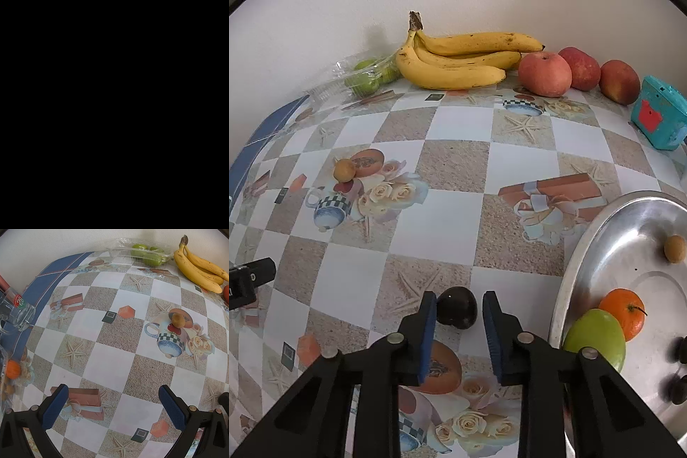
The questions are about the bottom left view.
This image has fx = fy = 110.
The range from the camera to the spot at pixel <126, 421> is 13 centimeters.
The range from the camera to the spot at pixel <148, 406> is 13 centimeters.
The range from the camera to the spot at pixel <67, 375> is 16 centimeters.
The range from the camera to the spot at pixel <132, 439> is 11 centimeters.
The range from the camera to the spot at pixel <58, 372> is 17 centimeters.
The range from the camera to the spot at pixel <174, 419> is 6 centimeters.
